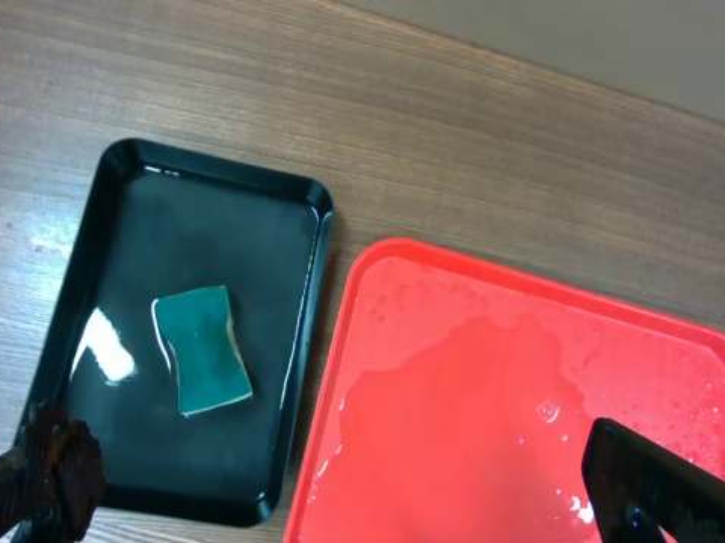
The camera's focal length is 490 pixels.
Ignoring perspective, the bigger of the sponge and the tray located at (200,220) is the tray.
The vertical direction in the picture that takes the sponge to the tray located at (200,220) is up.
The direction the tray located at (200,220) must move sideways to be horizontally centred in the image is right.
